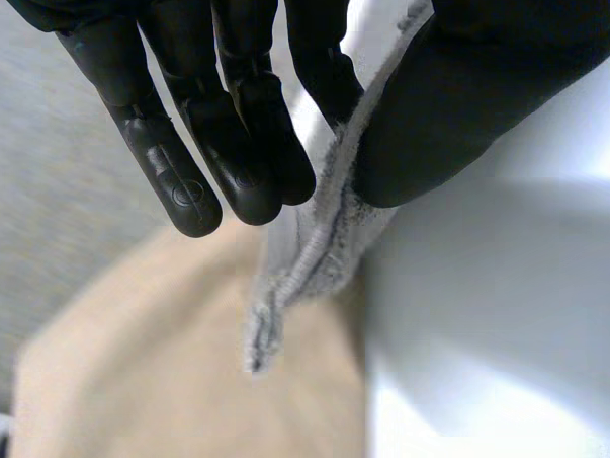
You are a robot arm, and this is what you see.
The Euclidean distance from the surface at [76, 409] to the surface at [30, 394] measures 47 millimeters.
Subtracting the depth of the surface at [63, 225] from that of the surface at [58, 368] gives -318 millimeters.
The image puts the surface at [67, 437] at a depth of 201 millimeters.
